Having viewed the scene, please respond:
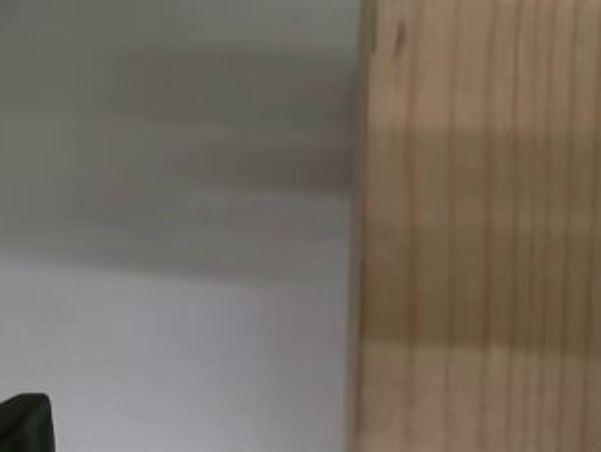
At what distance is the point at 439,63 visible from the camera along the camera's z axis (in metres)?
0.099

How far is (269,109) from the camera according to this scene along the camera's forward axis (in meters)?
0.184

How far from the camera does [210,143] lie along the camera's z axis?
18.5cm

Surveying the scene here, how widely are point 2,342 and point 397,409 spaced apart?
12.8 centimetres

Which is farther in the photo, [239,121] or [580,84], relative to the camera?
[239,121]

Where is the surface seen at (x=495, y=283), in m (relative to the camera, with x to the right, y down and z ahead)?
(0.024, 0.007, 0.097)

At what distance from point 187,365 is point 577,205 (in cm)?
11.3

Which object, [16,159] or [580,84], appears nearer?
[580,84]

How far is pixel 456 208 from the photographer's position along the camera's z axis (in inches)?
3.86

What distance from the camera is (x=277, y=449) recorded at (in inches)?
7.21

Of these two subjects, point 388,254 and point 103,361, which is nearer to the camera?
point 388,254

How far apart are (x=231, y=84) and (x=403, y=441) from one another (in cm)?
11.2

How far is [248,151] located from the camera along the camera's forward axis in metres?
0.184

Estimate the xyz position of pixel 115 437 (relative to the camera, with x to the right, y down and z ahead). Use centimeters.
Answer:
(-4.7, 5.3, 18.6)

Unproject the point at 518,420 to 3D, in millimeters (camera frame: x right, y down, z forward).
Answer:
(28, 25, 97)

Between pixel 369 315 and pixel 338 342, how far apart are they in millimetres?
87

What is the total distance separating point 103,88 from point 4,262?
1.98 inches

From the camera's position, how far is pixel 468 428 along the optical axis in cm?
9.7

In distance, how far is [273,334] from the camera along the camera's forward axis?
0.183m

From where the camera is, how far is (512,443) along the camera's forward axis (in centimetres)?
9.7
